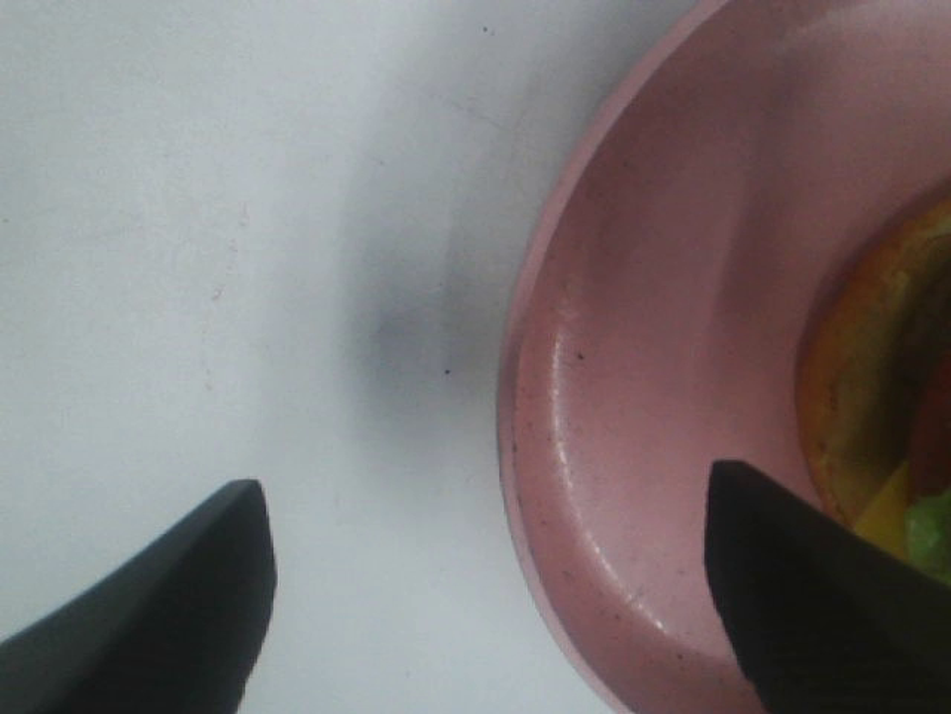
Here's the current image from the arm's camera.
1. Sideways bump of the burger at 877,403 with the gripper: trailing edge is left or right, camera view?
left
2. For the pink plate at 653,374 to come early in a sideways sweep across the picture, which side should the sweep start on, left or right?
right
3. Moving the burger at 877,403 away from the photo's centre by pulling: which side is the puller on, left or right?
right
